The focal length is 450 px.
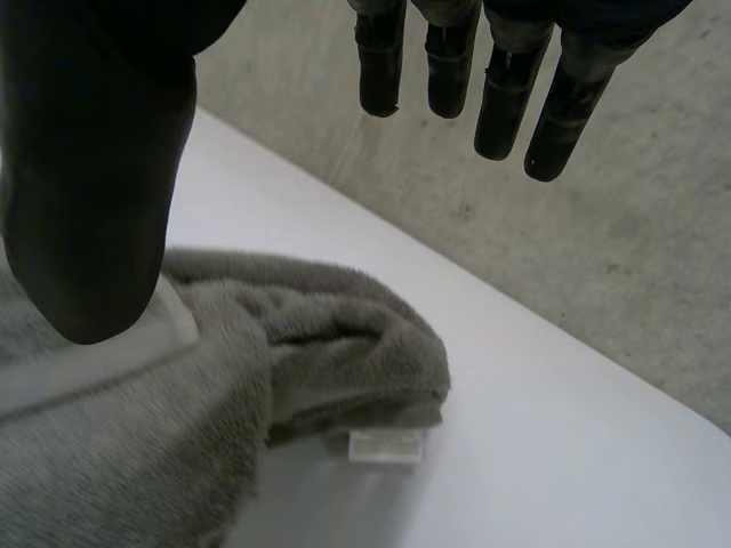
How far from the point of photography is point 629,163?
1.772ft

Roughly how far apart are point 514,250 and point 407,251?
0.490ft

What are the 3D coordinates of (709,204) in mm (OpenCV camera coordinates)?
(404, -76, 517)

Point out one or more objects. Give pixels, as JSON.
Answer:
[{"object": "small white label", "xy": [387, 446]}]

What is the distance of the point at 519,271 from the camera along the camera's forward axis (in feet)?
2.06

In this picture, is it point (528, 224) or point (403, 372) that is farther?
point (528, 224)

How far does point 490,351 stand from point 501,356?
0.01 meters

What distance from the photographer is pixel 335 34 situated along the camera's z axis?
2.147 ft

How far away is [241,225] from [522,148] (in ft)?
1.22

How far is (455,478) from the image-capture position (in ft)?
0.99

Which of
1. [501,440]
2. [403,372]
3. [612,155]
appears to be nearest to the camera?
[403,372]

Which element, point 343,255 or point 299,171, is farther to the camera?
point 299,171

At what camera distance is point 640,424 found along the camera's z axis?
0.47 m

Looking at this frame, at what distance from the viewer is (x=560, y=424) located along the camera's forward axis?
1.332 ft

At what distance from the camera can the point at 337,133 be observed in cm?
69.1

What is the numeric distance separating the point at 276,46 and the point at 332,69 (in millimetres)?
106

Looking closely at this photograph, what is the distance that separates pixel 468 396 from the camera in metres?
0.39

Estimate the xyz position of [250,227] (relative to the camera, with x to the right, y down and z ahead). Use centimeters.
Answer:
(-11.7, -4.5, 47.8)
